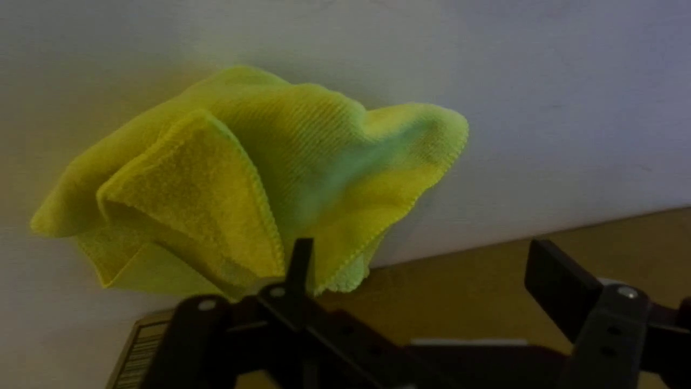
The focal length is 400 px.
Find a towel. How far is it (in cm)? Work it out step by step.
Location: (174, 201)
Opposite edges: (68, 166), (415, 201)
Span in the image = √((415 - 68)² + (201 - 166)²) = 349 px
Physical span ≈ 19.5 cm
Depth = focal length · physical span / span in the image = 400 · 19.5 / 349 = 22.3 cm
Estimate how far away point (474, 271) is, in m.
0.271
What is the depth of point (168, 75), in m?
0.211
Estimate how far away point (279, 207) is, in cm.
21.5
